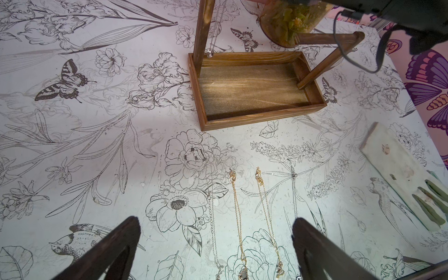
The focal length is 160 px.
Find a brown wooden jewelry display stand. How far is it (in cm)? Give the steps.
Location: (249, 88)
Edge pixels: (188, 59), (325, 101)
Size in the image = sqrt((325 - 188)^2 + (101 - 59)^2) = 143 px
Physical size ≈ 32.7 cm
Depth = focal length * physical size / size in the image = 160 * 32.7 / 143 = 36.6 cm
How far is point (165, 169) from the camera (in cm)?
27.8
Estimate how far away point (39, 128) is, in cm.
25.0
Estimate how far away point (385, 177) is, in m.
0.39
